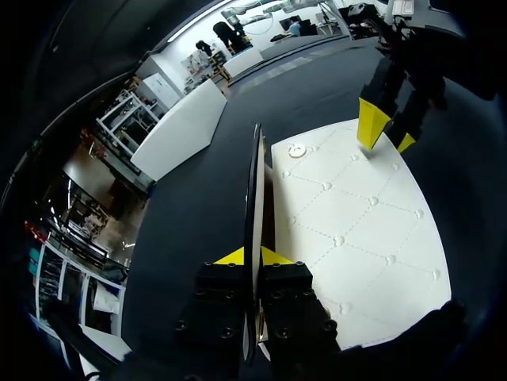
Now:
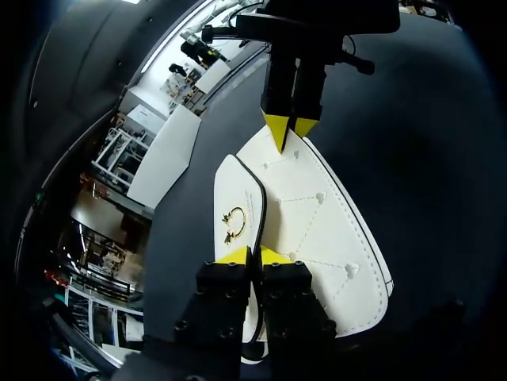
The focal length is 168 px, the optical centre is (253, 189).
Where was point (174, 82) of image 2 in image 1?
[197, 59]
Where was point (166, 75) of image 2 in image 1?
[191, 50]
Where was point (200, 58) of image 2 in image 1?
[230, 42]
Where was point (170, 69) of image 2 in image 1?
[197, 45]
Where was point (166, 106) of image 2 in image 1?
[183, 81]
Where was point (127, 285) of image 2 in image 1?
[105, 252]
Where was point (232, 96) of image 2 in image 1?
[268, 85]
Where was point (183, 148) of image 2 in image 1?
[206, 124]
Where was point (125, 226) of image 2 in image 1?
[114, 191]
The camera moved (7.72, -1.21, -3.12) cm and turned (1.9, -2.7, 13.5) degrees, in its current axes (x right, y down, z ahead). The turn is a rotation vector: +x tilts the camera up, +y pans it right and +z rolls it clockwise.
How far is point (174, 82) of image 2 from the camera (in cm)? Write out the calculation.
Match in image 1: (197, 59)
Lens distortion: too large to triangulate
Depth by eye: about 400.9 cm
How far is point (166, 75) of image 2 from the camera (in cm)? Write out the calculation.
Match in image 1: (191, 50)
Lens distortion: too large to triangulate
Depth by eye: about 375.0 cm
